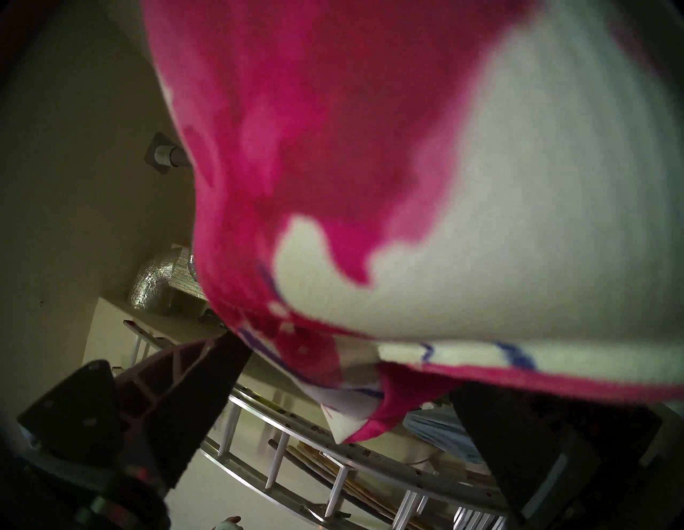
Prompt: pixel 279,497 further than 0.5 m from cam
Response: yes

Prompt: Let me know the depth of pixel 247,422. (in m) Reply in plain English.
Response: Pixel 247,422 lies at roughly 1.39 m from the camera.

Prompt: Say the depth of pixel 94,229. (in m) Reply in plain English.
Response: The scene depth at pixel 94,229 is 1.59 m.

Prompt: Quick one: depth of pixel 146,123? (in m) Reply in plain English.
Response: The distance between the camera and pixel 146,123 comes out to 1.73 m.

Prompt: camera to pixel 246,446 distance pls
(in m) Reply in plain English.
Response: In camera coordinates, pixel 246,446 has a depth of 1.36 m.

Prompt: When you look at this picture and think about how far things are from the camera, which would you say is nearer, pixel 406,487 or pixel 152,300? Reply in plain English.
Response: In the depth comparison of pixel 406,487 and pixel 152,300, the closer one is pixel 406,487.

